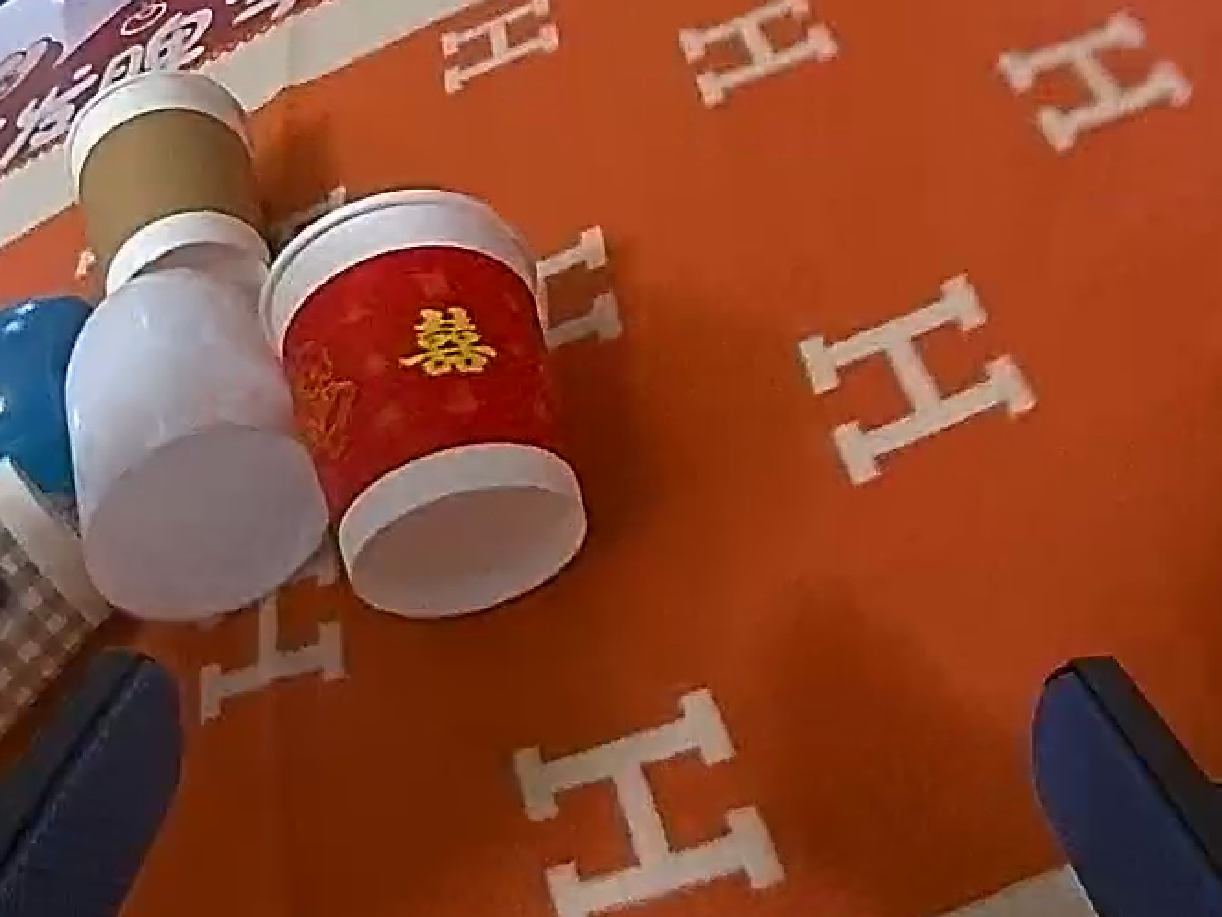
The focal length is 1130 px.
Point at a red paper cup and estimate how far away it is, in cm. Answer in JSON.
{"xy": [426, 396], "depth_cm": 23.3}
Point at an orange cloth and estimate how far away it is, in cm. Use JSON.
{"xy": [1112, 249], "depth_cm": 26.2}
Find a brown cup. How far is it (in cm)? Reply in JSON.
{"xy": [168, 166], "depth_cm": 33.9}
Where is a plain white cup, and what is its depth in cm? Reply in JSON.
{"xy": [186, 424], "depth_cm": 25.8}
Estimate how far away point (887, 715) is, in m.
0.212
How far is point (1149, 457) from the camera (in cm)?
22.4
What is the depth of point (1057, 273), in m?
0.263
